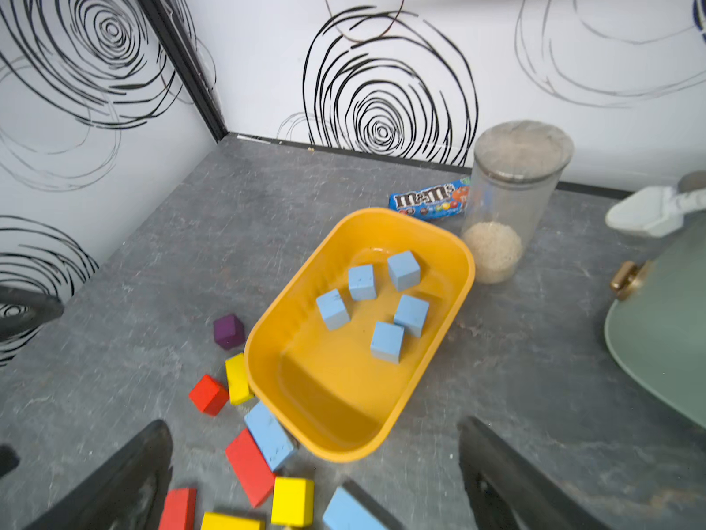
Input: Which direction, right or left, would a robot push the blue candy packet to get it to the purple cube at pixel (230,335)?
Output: left
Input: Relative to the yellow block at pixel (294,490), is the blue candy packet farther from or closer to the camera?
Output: farther
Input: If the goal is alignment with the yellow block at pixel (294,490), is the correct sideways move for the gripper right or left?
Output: left
